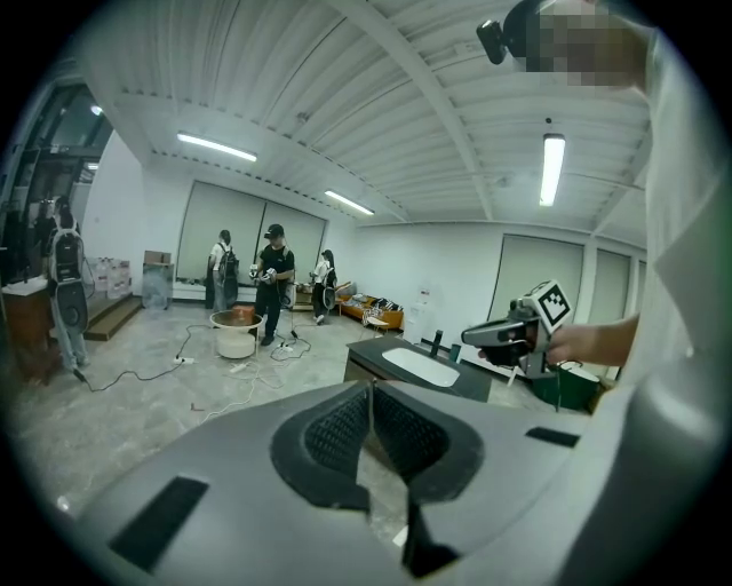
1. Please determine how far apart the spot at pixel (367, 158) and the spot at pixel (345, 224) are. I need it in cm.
307 cm
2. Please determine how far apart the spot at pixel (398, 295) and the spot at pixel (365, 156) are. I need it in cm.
314 cm
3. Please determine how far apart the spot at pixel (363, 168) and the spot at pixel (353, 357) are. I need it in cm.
289 cm
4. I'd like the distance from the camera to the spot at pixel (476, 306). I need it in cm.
About 310 cm.
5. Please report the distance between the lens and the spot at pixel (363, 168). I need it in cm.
It's about 252 cm away.
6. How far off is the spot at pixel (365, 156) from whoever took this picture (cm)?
About 218 cm from the camera.
